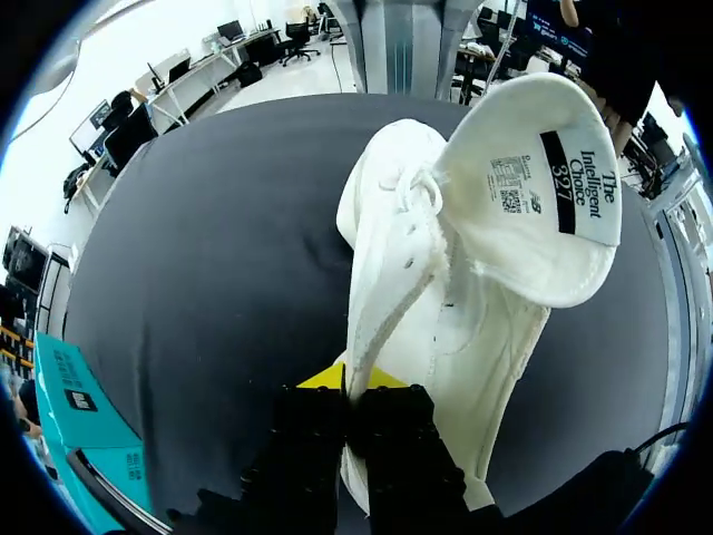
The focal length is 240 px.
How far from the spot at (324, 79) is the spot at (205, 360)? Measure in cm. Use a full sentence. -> The distance from the spot at (205, 360) to the spot at (324, 79) is 286.4 centimetres.
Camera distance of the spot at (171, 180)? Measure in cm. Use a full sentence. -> The distance between the lens and the spot at (171, 180) is 32.7 centimetres.
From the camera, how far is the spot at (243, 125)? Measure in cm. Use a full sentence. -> From where the picture was taken, the spot at (243, 125) is about 35.7 centimetres away.
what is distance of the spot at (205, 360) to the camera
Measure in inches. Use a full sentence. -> Looking through the camera, the spot at (205, 360) is about 7.6 inches away.
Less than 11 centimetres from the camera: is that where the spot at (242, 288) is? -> No.
